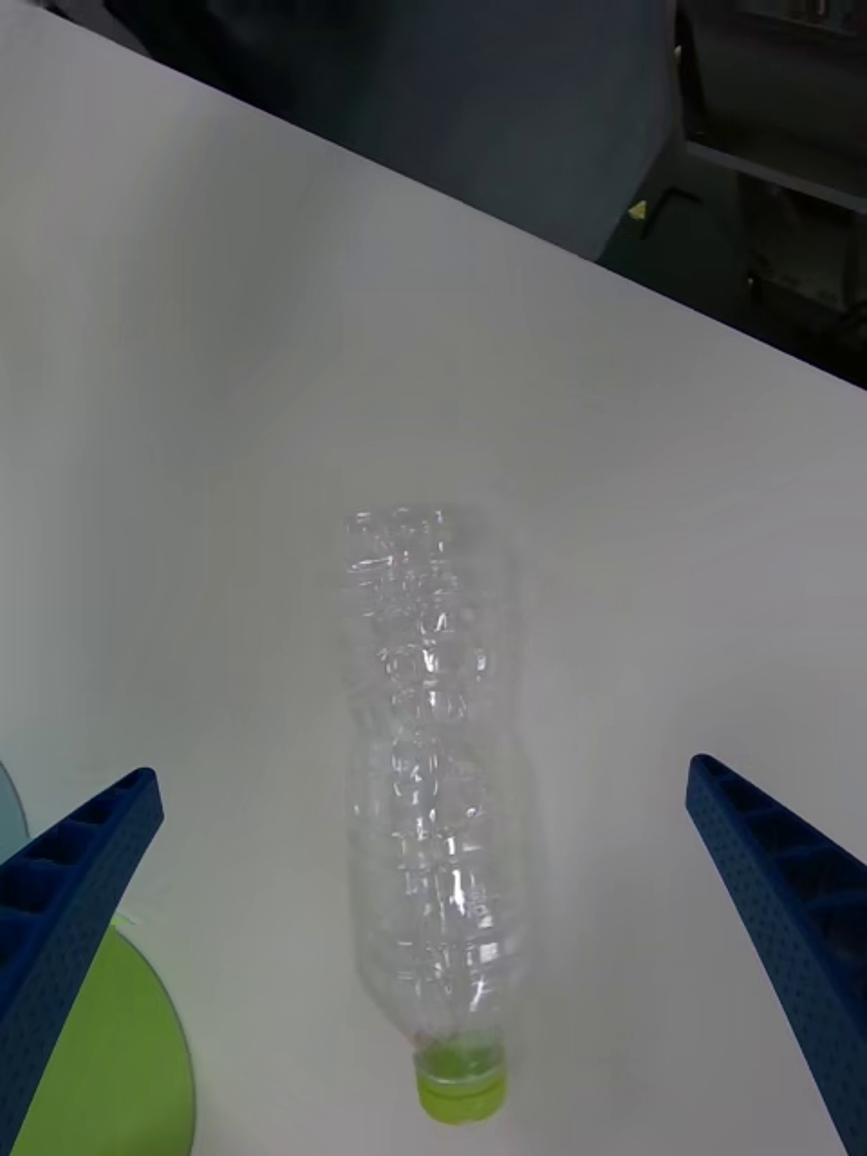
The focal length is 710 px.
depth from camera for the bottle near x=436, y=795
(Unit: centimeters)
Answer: 28.3 centimeters
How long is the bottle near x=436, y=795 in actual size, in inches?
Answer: 8.3 inches
